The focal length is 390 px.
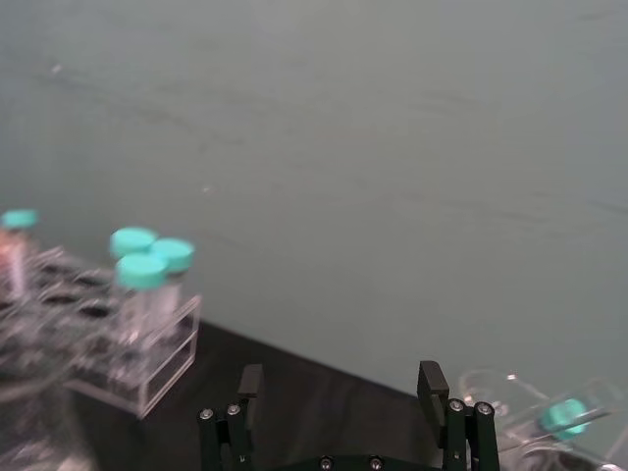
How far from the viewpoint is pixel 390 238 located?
2.113 ft

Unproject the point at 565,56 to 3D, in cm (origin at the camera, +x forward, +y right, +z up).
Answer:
(51.1, 33.7, 24.0)

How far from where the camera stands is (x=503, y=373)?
67.1 centimetres

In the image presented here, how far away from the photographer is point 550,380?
658 mm

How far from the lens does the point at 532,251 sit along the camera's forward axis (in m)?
0.599

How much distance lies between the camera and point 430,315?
67.0cm

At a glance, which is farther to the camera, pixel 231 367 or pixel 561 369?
pixel 561 369

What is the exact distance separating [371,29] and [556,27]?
24.3 centimetres

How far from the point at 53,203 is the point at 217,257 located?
0.370 metres

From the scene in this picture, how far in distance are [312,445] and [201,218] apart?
1.592 feet

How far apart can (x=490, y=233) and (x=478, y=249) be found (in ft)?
0.106

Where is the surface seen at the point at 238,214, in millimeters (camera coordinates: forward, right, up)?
(694, -133, 39)

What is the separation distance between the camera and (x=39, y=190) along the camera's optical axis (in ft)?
2.565

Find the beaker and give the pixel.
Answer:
(29, 423)

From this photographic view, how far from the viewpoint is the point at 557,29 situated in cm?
50.4

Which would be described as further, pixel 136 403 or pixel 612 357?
pixel 612 357

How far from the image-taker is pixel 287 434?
1.089 feet

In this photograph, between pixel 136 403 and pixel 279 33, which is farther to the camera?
pixel 279 33
